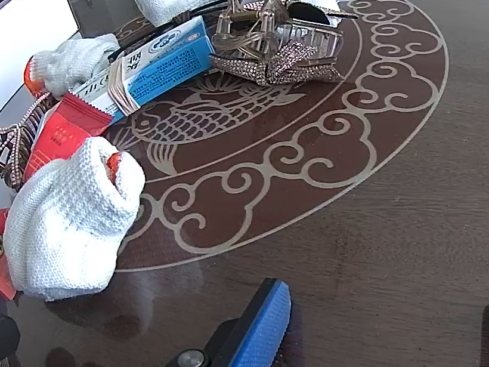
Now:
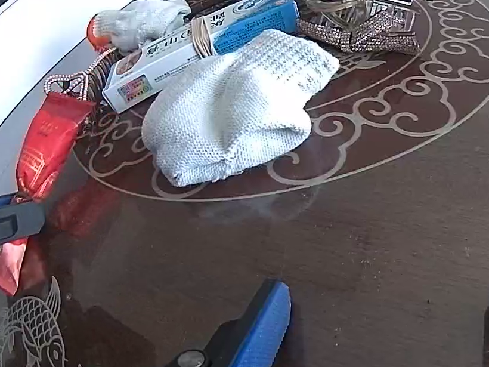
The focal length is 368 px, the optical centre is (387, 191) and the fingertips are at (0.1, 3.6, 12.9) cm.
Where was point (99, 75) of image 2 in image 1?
[32, 126]
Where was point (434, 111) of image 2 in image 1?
[354, 152]
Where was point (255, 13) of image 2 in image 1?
[168, 52]
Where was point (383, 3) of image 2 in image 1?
[302, 27]
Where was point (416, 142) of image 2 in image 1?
[334, 192]
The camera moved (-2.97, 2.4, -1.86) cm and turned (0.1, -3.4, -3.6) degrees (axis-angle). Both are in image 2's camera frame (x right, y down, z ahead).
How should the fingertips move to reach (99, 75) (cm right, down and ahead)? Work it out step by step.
Match in image 1: (32, 126)
Lens distortion: large, but it mostly cancels out here
With the camera's turn undone = (32, 126) rotated by (-0.1, 3.4, 3.6) degrees = (76, 110)
Shift in y = 110 - 75 = 35 px
Pixels from centre = 110 - 191 = -81 px
Depth = (focal length * move down - pixels from centre * move ahead) / shift = (368 * 2.4 - (-81) * (-1.86)) / 35 = (883.2 - 150.66) / 35 = 732.54 / 35 = 20.9 cm
Right of the camera ≈ -22.4 cm
Down from the camera ≈ -9.0 cm
From the fingertips = (right, down, depth) - fingertips = (-22.4, -9.0, 20.9) - (0.1, 3.6, 12.9) = (-22.5, -12.6, 8.0) cm
Between the fingers? no
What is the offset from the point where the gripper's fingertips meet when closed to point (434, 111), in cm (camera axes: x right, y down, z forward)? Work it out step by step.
Match in image 1: (354, 152)
Lens distortion: small
With the camera's turn undone = (354, 152) rotated by (-0.1, 3.4, 3.6) degrees = (378, 151)
Shift in x = 378 - 434 = -56 px
Pixels from centre = 378 - 387 = -9 px
Depth = (focal length * move right - pixels from centre * move ahead) / shift = (368 * (-2.97) - (-9) * (-1.86)) / (-56) = (-1092.96 - 16.74) / (-56) = -1109.7 / (-56) = 19.8 cm
Right of the camera = (x - centre x) * depth / focal length = (434 - 387) * 19.8 / 368 = 2.5 cm
Down from the camera = (y - centre y) * depth / focal length = (111 - 191) * 19.8 / 368 = -4.3 cm
From the fingertips = (right, down, depth) - fingertips = (2.5, -4.3, 19.8) - (0.1, 3.6, 12.9) = (2.4, -7.9, 6.9) cm
Between the fingers? no
